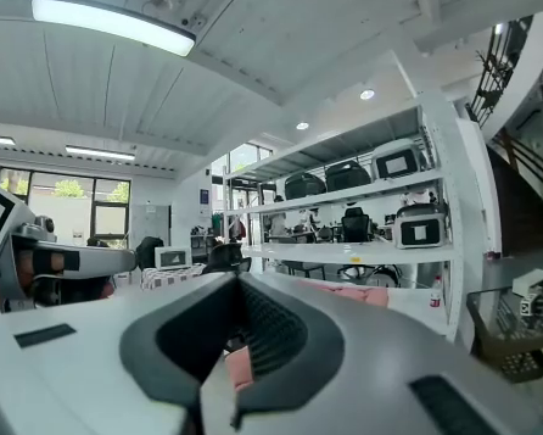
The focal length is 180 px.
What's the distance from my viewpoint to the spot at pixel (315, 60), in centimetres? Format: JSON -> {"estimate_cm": 147}
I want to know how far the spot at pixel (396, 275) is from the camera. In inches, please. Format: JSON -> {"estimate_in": 64}
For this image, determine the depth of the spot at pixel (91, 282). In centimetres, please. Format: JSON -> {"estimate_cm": 14}
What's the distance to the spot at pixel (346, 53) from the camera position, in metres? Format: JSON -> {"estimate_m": 1.38}
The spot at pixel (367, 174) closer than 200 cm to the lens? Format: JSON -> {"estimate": true}
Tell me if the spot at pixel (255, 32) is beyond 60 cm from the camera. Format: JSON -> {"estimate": true}
